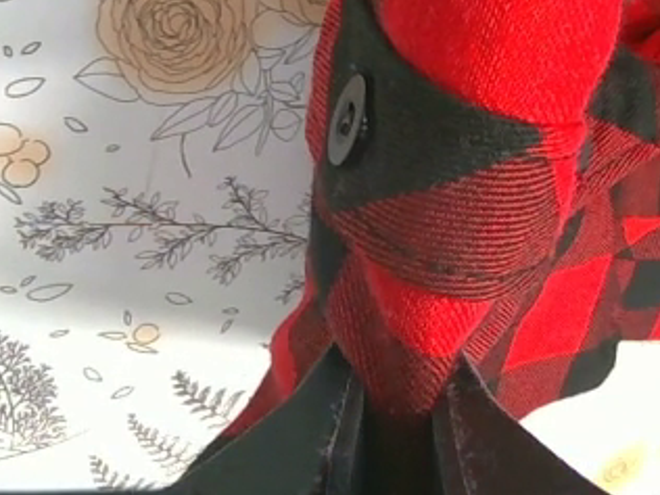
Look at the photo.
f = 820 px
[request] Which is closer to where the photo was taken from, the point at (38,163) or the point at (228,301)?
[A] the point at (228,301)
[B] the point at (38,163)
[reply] [B]
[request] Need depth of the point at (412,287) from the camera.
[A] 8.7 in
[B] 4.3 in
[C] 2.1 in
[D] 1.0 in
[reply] [B]
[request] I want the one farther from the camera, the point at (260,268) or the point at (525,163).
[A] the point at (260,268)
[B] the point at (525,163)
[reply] [A]
